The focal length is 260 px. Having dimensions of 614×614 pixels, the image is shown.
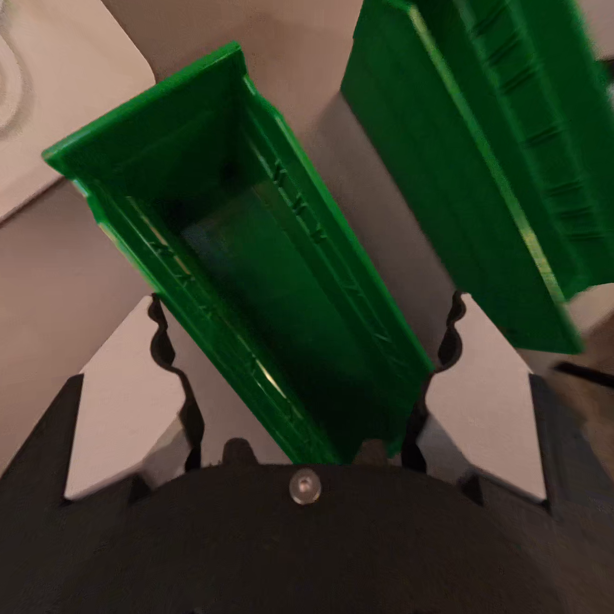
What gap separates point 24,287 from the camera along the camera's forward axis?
0.205 metres

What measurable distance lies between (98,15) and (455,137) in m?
0.271

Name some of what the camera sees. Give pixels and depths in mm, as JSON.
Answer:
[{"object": "white rounded sheet", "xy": [66, 99], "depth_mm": 192}]

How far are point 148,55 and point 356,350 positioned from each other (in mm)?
303

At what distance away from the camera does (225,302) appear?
0.211 meters

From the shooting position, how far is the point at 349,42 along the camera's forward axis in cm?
22.9

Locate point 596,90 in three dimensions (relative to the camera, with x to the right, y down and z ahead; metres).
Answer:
(0.188, -0.140, 0.167)

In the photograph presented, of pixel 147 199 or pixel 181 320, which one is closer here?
pixel 181 320

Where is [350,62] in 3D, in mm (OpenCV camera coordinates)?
(34, -188, 198)

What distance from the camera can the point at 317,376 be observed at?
0.844 ft

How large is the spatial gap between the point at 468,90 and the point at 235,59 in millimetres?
206

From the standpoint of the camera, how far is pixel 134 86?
0.654ft

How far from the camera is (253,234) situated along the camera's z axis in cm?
23.1

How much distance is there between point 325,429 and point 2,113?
359 mm

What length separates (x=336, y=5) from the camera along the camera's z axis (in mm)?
223

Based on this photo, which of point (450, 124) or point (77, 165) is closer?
point (77, 165)

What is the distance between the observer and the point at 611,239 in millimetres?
209

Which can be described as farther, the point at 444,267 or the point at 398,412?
the point at 444,267
